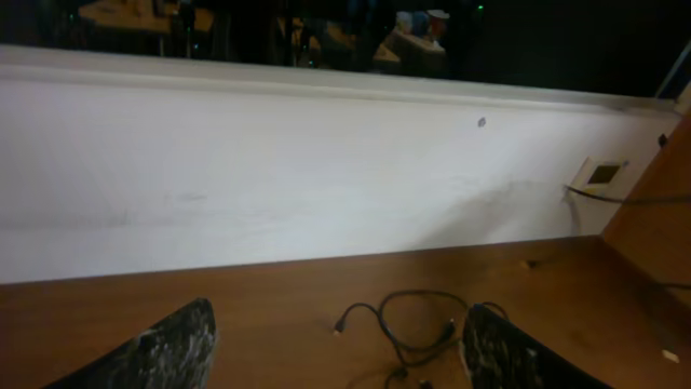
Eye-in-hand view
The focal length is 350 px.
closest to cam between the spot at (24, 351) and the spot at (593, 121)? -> the spot at (24, 351)
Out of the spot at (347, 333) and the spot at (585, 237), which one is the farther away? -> the spot at (585, 237)
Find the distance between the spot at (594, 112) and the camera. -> roughly 29.7 inches
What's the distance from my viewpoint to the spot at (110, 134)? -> roughly 20.2 inches
